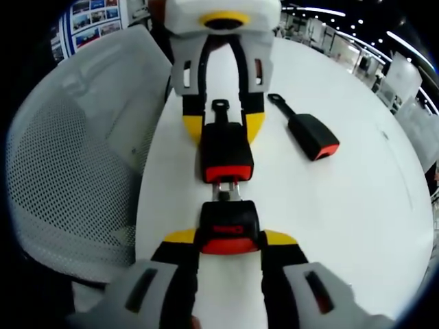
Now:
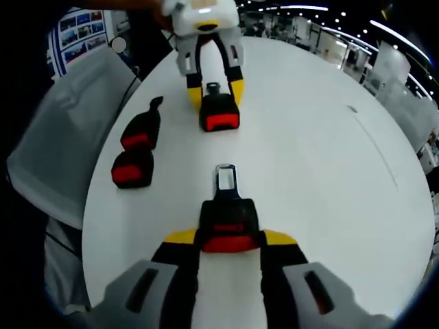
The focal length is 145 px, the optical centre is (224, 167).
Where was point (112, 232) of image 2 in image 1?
[205, 290]
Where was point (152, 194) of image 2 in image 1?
hidden
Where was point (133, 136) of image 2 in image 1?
[230, 163]
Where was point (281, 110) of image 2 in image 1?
[347, 139]
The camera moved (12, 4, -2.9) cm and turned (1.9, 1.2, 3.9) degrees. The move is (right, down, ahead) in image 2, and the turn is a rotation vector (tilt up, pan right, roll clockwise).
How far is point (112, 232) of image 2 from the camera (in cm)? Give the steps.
In image 1: (205, 290)
Lens distortion: too large to triangulate
Depth by eye ≈ 12.0 cm
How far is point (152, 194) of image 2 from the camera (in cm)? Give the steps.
In image 1: hidden, so can't triangulate
Depth by eye ≈ 14.8 cm
